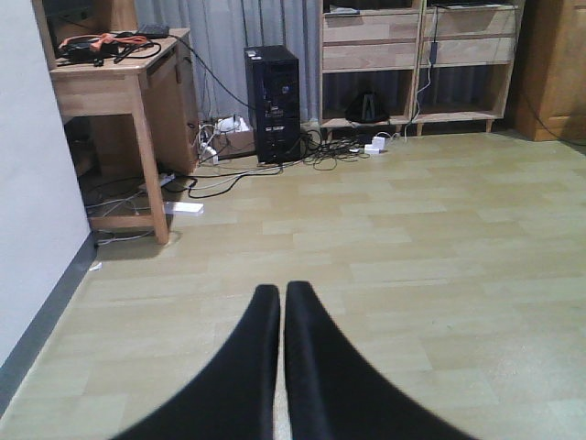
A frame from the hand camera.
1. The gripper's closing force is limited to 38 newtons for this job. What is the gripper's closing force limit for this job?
The closing force limit is 38 newtons.
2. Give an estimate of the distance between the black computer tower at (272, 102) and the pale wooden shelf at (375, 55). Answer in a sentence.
The distance of the black computer tower at (272, 102) from the pale wooden shelf at (375, 55) is about 0.72 meters.
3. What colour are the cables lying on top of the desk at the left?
The cables on top of the desk are orange-red and black.
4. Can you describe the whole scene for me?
This is a room with a wide, mostly empty floor and furniture along the far side. A wooden desk stands at the left, with a dark computer tower and loose cables near it, and there are wooden shelves further right in front of a curtain. Two dark gripper fingers reach into view from the bottom.
